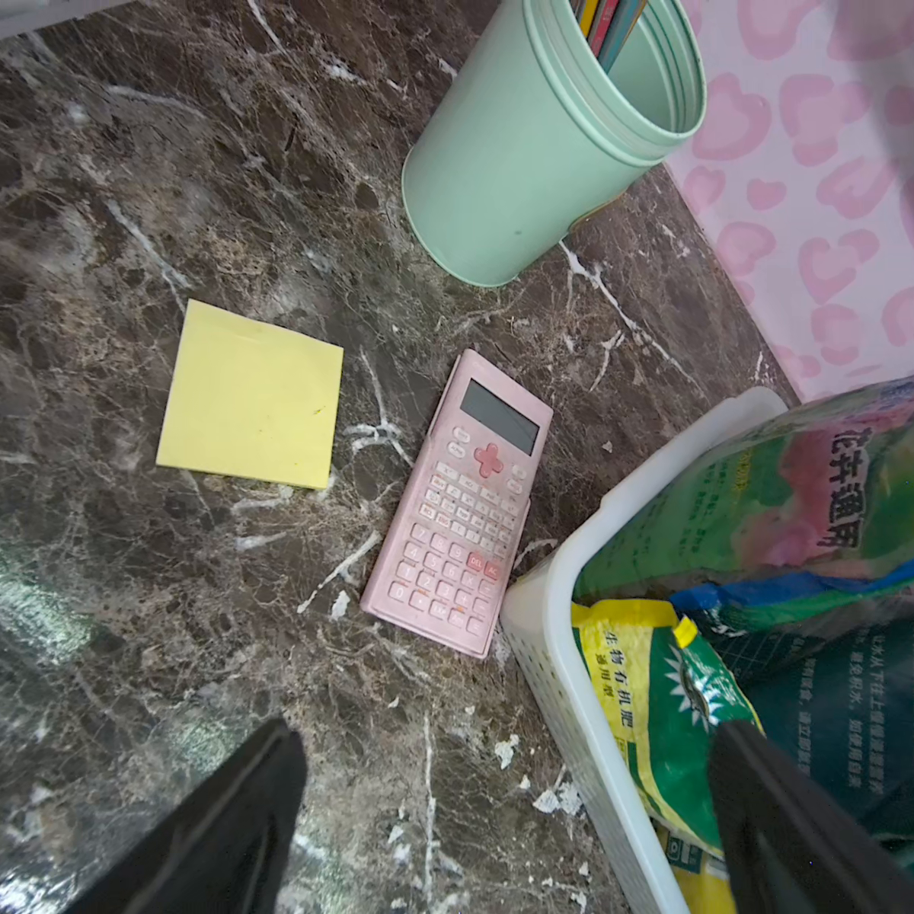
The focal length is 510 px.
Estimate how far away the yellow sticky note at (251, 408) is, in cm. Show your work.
Actual size ≈ 7.5 cm
Edge pixels: (241, 477), (265, 323)
Size in pixels = √((265 - 241)² + (477 - 323)²) = 156 px
Depth = focal length · actual size / size in pixels = 510 · 7.5 / 156 = 24.5 cm
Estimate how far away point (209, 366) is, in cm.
24.8
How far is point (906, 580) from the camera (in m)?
0.15
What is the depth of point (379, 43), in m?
0.35
